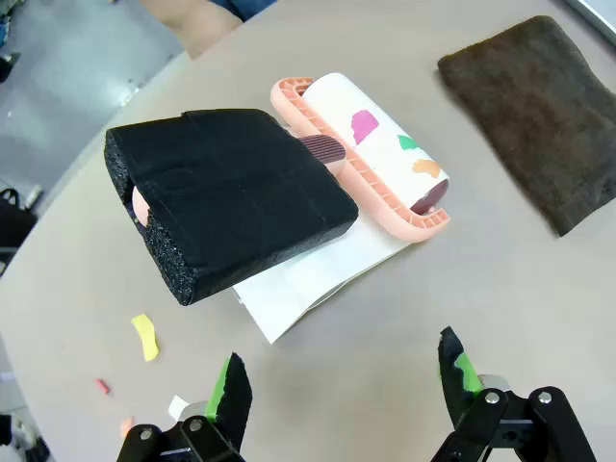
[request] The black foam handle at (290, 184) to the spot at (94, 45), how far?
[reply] Around 146.8 cm.
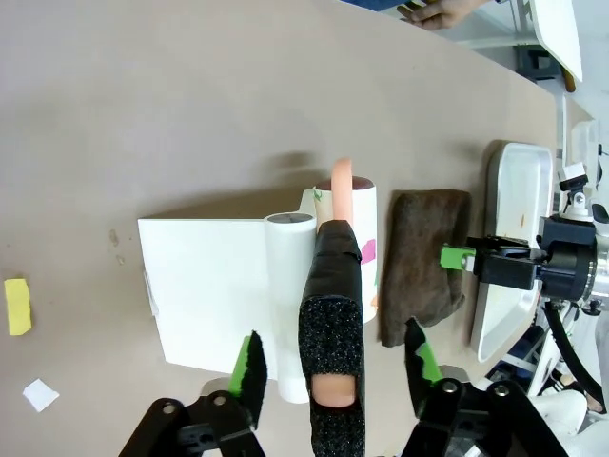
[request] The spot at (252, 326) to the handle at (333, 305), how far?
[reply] Around 10.4 cm.
